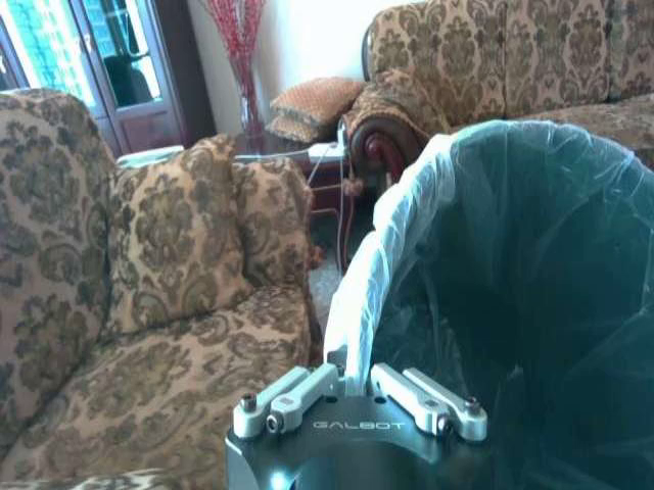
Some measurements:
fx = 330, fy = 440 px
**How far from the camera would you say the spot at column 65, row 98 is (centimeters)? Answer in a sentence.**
The spot at column 65, row 98 appears at a camera distance of 98.4 centimeters.

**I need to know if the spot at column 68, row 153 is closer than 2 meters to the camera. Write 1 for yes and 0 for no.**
1

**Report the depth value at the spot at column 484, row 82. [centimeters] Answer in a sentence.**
Seen from the camera, the spot at column 484, row 82 lies at a depth of 180.0 centimeters.

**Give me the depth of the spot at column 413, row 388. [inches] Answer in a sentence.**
Looking through the camera, the spot at column 413, row 388 is about 5.8 inches away.

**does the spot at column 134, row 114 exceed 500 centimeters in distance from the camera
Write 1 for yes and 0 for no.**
0

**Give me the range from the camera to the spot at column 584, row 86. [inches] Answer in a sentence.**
The depth of the spot at column 584, row 86 is 68.5 inches.

